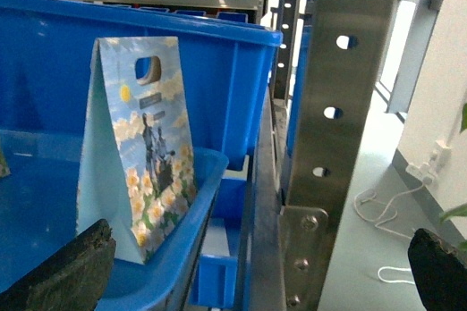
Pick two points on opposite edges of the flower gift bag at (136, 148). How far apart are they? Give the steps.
Physical size ≈ 15.8 cm
Edge pixels: (136, 37), (136, 262)
Size in pixels = 262 - 37 = 225 px
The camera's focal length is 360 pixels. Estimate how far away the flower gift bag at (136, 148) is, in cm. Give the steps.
Depth = focal length * physical size / size in pixels = 360 * 15.8 / 225 = 25.3 cm
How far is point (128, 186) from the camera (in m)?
0.23
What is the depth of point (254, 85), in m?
0.40
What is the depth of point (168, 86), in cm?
30.2
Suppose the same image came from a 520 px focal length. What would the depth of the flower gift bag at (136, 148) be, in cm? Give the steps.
Depth = focal length * physical size / size in pixels = 520 * 15.8 / 225 = 36.5 cm
